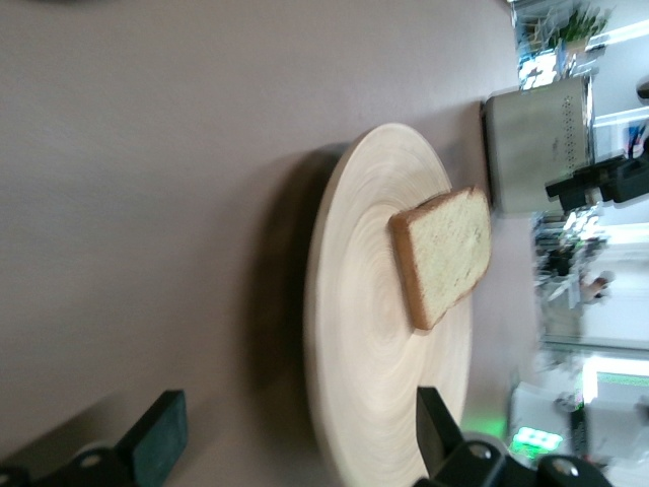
How far to go forward till I'm level with the bread, in centimeters? Digits only.
20.5

Right or left: which way to slide the gripper toward the bread?
right

For the tool to point directly at the bread, does it move up or down in the camera picture?
up

